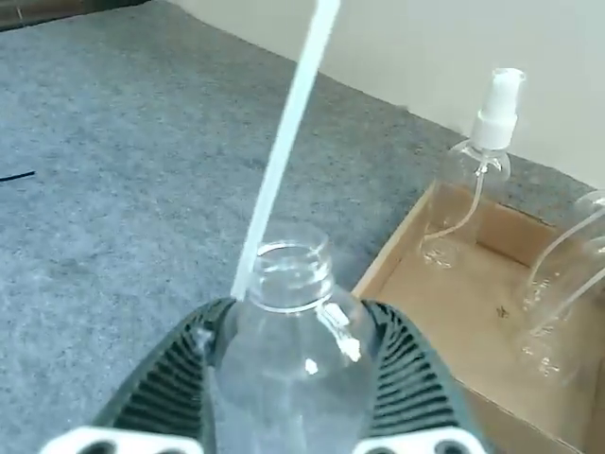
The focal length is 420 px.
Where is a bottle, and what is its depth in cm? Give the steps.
Pixel: (474, 177)
Endpoints: (447, 152), (505, 183)
Apparent size = sqrt((505 - 447)**2 + (183 - 152)**2) = 66 px
True size ~ 4.1 cm
Distance = focal length * true size / apparent size = 420 * 4.1 / 66 = 26.1 cm
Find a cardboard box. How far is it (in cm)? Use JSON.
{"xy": [546, 413], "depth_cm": 24.3}
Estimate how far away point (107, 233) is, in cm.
31.0
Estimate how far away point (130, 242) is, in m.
0.31
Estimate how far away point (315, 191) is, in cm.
37.0
